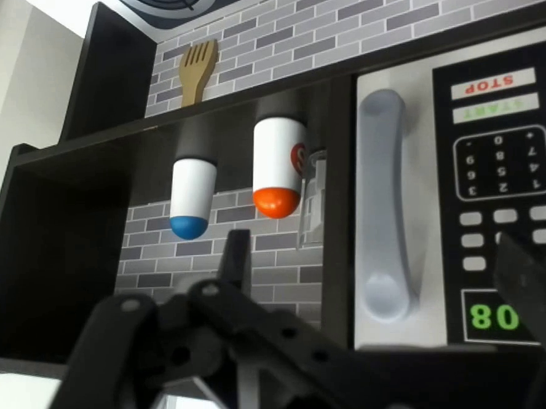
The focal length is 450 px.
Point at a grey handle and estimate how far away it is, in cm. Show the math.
Location: (380, 241)
Edge pixels: (375, 92), (387, 321)
Size in the image = sqrt((387 - 375)^2 + (321 - 92)^2) = 229 px
Actual size ≈ 9.4 cm
Distance from the camera = focal length * actual size / size in the image = 450 * 9.4 / 229 = 18.5 cm
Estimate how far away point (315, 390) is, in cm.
7.8
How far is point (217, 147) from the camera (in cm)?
32.6
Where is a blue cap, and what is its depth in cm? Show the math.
Location: (189, 226)
Edge pixels: (171, 228), (206, 228)
Size in the image = 206 - 171 = 35 px
Actual size ≈ 2.6 cm
Distance from the camera = focal length * actual size / size in the image = 450 * 2.6 / 35 = 33.4 cm
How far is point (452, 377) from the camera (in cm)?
8.8
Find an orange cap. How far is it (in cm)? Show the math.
Location: (276, 200)
Edge pixels: (254, 202), (298, 202)
Size in the image = 298 - 254 = 44 px
Actual size ≈ 2.6 cm
Distance from the camera = focal length * actual size / size in the image = 450 * 2.6 / 44 = 26.6 cm
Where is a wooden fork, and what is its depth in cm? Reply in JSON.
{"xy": [200, 57], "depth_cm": 48.9}
